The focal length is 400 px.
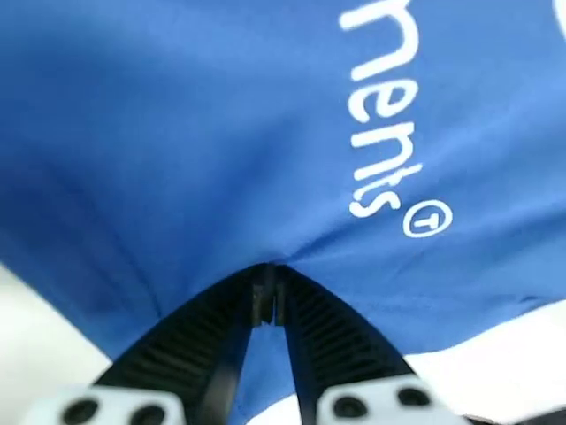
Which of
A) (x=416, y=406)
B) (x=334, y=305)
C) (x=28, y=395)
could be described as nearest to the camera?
(x=416, y=406)

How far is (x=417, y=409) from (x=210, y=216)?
0.242 ft

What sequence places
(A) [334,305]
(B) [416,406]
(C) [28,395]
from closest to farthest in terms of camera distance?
(B) [416,406]
(A) [334,305]
(C) [28,395]

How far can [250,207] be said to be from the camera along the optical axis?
121 mm

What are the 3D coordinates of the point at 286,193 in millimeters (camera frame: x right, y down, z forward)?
(1, -6, 120)

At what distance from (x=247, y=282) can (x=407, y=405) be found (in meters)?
0.055

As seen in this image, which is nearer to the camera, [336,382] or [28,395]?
[336,382]

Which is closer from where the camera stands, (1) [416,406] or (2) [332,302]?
(1) [416,406]

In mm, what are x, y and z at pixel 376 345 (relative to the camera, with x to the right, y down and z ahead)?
(21, 30, 91)

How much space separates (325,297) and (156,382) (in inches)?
1.84

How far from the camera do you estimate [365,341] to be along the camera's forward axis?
92 mm

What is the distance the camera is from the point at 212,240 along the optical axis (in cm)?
12.3

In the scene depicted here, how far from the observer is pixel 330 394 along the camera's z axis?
0.243 feet

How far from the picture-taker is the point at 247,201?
0.391 feet

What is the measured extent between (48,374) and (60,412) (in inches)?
3.18

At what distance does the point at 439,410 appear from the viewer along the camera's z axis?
0.072 metres

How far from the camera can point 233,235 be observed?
12.4 cm

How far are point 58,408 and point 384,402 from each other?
0.058 m

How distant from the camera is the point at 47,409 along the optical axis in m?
0.071

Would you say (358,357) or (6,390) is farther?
(6,390)

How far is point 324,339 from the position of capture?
92 millimetres

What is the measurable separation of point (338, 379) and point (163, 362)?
0.037 meters

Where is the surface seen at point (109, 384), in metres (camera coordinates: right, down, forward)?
(-0.035, 0.034, 0.080)
